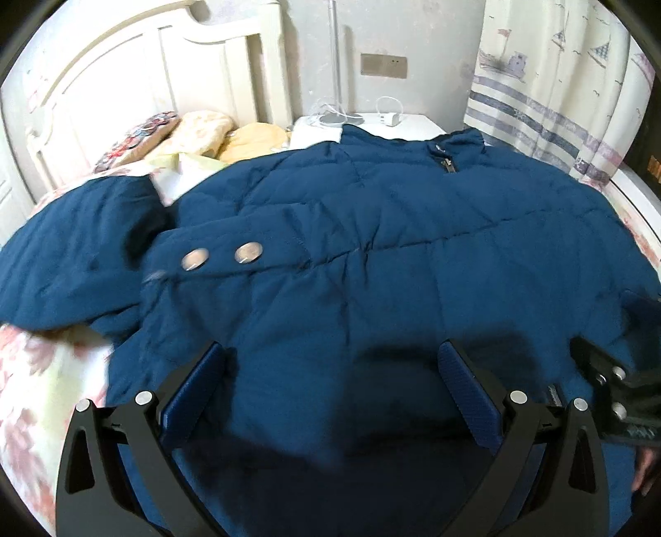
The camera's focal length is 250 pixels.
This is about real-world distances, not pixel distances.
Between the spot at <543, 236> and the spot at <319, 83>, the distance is 36.1 in.
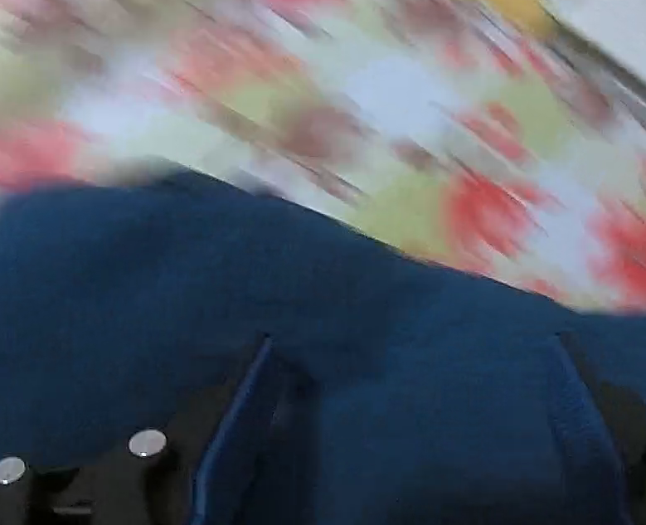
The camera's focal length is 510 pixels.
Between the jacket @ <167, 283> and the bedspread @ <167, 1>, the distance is 8.9 in.
